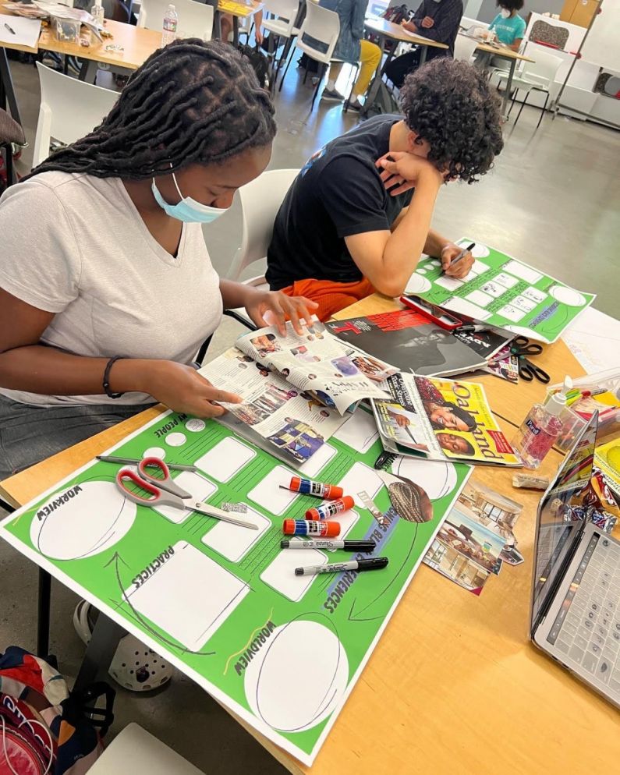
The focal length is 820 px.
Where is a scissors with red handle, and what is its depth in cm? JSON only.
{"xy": [168, 492], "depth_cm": 112.0}
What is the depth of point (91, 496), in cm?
109.0
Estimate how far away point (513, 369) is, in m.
1.680
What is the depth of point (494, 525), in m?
1.261
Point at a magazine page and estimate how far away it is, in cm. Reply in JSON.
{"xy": [317, 365], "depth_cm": 140.9}
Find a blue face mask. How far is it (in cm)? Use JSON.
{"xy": [186, 207], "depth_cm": 124.4}
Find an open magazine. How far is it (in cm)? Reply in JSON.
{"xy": [295, 387], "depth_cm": 137.8}
